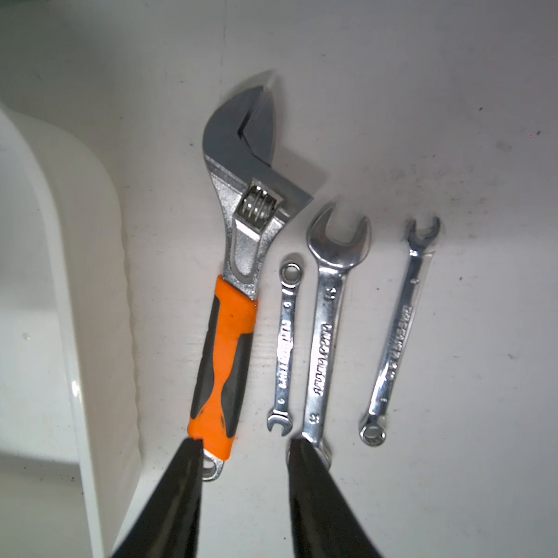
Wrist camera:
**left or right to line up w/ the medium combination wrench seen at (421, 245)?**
right

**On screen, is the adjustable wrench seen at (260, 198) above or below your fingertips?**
above

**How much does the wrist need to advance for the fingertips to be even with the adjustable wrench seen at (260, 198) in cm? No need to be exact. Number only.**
8

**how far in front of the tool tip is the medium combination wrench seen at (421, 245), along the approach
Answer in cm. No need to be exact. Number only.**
8

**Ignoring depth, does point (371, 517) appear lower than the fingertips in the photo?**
yes

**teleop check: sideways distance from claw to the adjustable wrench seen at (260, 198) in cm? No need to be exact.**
right 1

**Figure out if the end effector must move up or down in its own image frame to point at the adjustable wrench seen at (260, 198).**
up

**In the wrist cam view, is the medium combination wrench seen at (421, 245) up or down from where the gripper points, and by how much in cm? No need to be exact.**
up 3

